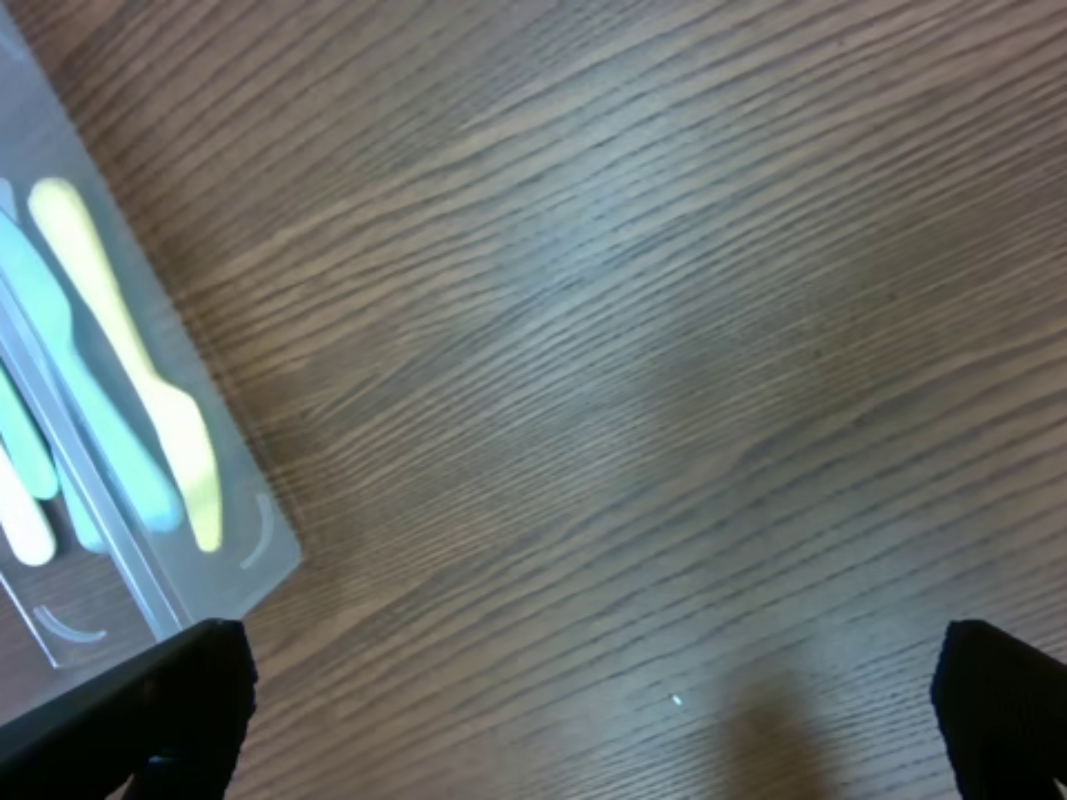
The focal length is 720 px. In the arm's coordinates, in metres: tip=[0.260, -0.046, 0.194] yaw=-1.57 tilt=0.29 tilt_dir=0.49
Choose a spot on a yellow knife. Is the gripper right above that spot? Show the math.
Yellow knife: pixel (58, 207)
Spot straight below the gripper: (653, 396)
Offset right in the image ≈ -0.255 m
Offset up in the image ≈ 0.075 m
Image right, in the arm's axes = (cos(yaw), sin(yaw)) = (cos(-1.57), sin(-1.57)) = (0.001, -1.000)
Image up, in the arm's axes = (-sin(yaw), cos(yaw)) = (1.000, 0.001)
Move = offset right × image right + offset up × image up = -0.255 × (0.001, -1.000) + 0.075 × (1.000, 0.001) = (0.075, 0.255) m
Target = tip + move = (0.260, -0.046) + (0.075, 0.255) = (0.335, 0.209) m
Length of the move = √(0.075² + 0.255²) = 0.266 m
Lined up (within 0.02 m)? 0.266 ≥ 0.02, so no
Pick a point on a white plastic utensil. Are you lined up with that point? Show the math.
White plastic utensil: pixel (18, 512)
Spot straight below the gripper: (653, 396)
Offset right in the image ≈ -0.301 m
Offset up in the image ≈ -0.066 m
Image right, in the arm's axes = (cos(yaw), sin(yaw)) = (cos(-1.57), sin(-1.57)) = (0.001, -1.000)
Image up, in the arm's axes = (-sin(yaw), cos(yaw)) = (1.000, 0.001)
Move = offset right × image right + offset up × image up = -0.301 × (0.001, -1.000) + (-0.066) × (1.000, 0.001) = (-0.066, 0.301) m
Target = tip + move = (0.260, -0.046) + (-0.066, 0.301) = (0.194, 0.255) m
Length of the move = √((-0.066)² + 0.301²) = 0.308 m
Lined up (within 0.02 m)? 0.308 ≥ 0.02, so no
